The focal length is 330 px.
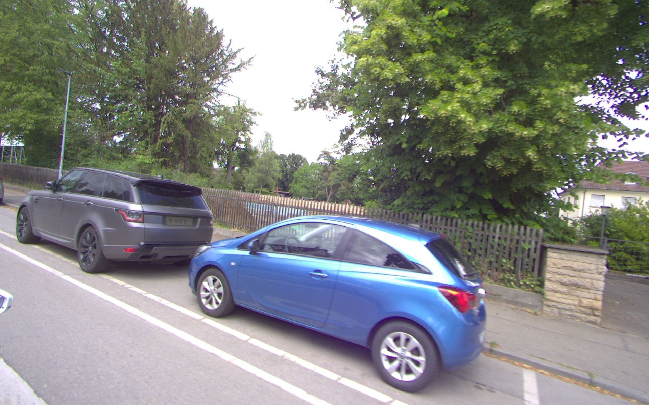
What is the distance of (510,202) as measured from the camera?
22.9 feet

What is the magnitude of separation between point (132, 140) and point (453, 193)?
17497 mm

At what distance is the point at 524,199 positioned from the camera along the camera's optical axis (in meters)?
7.20

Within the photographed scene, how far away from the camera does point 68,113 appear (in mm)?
17451

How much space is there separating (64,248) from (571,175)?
1048 cm

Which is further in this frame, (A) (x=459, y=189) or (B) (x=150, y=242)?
(A) (x=459, y=189)

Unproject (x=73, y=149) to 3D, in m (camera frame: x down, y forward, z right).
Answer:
(-3.19, 17.65, -13.36)

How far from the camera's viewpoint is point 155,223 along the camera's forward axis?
543cm

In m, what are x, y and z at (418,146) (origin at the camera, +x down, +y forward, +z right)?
(-1.32, 7.02, 1.95)

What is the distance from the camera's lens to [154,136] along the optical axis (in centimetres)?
2107

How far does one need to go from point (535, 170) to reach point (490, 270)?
2051mm

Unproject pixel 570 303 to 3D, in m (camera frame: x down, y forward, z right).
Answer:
(1.54, 5.81, 4.26)

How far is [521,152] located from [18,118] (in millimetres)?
21946

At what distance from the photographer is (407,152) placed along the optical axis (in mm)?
7108

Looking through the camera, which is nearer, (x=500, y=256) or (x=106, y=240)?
(x=106, y=240)

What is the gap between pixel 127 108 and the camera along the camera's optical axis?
1887 centimetres

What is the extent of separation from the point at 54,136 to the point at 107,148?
16.6 feet

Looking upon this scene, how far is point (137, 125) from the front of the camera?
20.5 metres

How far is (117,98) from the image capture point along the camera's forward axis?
18369mm

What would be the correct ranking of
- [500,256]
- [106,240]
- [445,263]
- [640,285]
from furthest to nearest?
[640,285]
[500,256]
[106,240]
[445,263]

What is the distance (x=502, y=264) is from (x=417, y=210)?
2.03 m

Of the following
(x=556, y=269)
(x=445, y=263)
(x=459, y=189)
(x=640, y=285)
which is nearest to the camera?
(x=445, y=263)

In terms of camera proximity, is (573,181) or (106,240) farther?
(573,181)
